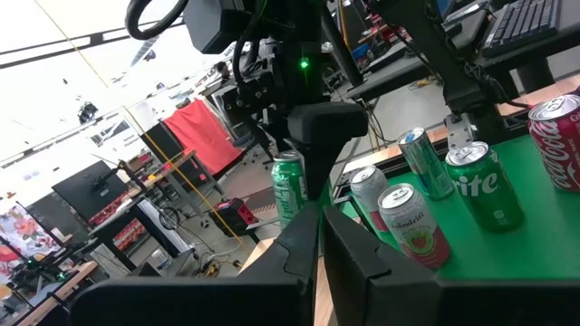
Query: Pulling the red Coca-Cola can at x=555, y=117 toward the side edge of the photo it's closest to: right or left?
Result: Right
Query: Suppose the frame were flipped horizontally; would the green Sprite can at x=476, y=171 then be rightward of the white can at x=369, y=184?
Result: No
Query: Is the white can at x=369, y=184 in the direction the gripper goes when it moves left in the camera image?
Result: No
Query: Would the centre of the photo get closer to the green Sprite can at x=476, y=171 if the green Sprite can at x=476, y=171 were nudged slightly leftward?
Result: Yes
Query: If pixels are streamed from the bottom row upward, does the green Sprite can at x=476, y=171 arrive before the red Coca-Cola can at x=555, y=117?
Result: Yes
